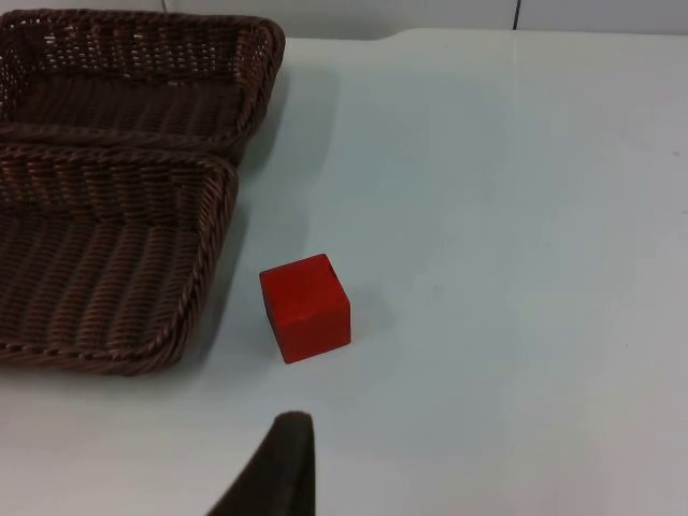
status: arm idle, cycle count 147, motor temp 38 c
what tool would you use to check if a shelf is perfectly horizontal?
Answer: a spirit level
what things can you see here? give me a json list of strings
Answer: ["red cube", "brown woven basket", "brown woven basket", "white table", "black gripper finger"]
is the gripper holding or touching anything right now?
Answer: no, it doesn't look like the gripper is holding or touching anything.
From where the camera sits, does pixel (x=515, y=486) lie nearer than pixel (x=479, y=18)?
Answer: yes
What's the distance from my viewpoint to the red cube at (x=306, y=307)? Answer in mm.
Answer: 428
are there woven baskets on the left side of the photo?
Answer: yes, there are dark brown woven baskets on the left.
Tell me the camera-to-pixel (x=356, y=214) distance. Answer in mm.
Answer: 551
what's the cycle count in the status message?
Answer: the cycle count is 147.
